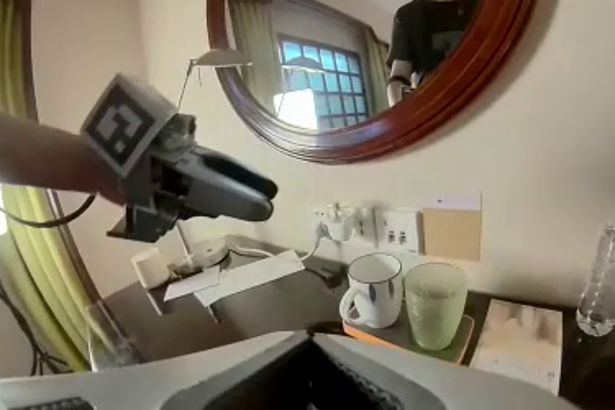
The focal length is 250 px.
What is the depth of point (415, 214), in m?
0.43
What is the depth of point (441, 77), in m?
0.31
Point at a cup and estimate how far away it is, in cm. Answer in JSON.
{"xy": [435, 289], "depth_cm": 30.4}
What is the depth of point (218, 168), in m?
0.28
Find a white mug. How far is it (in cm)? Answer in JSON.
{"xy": [369, 300], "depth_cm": 31.9}
